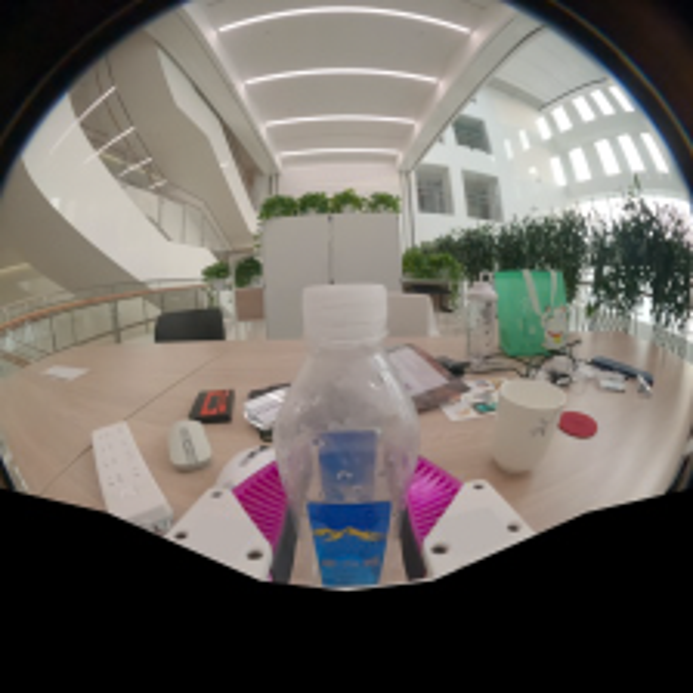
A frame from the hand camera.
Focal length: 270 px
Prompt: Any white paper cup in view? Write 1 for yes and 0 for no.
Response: 1

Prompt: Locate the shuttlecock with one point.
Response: This photo doesn't show any shuttlecock.

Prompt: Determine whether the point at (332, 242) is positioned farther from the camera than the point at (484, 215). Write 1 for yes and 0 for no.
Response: 0

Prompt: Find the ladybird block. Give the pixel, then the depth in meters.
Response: The camera can't see the ladybird block from here.

